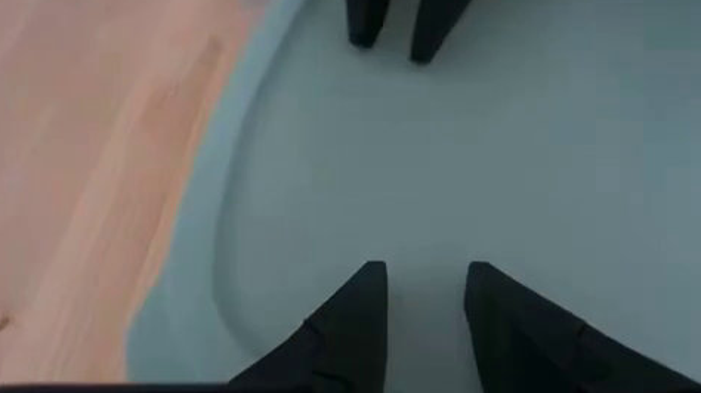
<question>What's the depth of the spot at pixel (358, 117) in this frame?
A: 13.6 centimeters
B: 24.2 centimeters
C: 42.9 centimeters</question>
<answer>A: 13.6 centimeters</answer>
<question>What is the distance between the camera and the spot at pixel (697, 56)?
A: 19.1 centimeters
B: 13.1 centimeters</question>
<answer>B: 13.1 centimeters</answer>
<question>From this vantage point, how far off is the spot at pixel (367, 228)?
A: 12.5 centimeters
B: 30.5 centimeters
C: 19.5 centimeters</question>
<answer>A: 12.5 centimeters</answer>
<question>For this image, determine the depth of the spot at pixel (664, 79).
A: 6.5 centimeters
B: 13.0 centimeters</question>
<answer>B: 13.0 centimeters</answer>
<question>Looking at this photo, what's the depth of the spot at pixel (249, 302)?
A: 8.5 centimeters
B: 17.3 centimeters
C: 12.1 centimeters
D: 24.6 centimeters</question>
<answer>C: 12.1 centimeters</answer>
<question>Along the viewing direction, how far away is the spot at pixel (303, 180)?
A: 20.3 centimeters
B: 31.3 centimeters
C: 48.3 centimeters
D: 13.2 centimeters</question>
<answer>D: 13.2 centimeters</answer>
